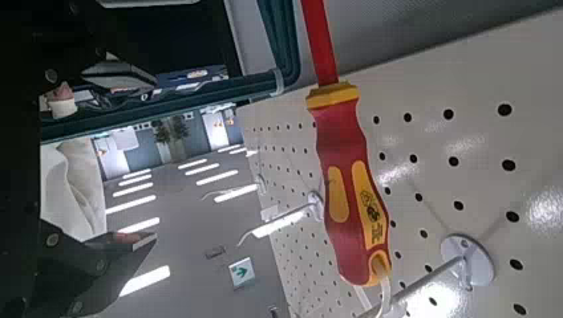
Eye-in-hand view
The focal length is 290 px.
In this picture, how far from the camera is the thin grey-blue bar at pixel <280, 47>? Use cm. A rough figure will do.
17 centimetres.
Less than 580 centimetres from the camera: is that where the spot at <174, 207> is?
Yep.
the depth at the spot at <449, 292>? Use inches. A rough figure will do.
8 inches.
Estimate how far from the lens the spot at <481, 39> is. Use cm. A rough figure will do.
14 centimetres.
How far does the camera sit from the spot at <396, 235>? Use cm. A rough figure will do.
24 centimetres.
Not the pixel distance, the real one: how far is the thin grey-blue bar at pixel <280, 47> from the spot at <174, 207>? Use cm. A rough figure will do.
418 centimetres.
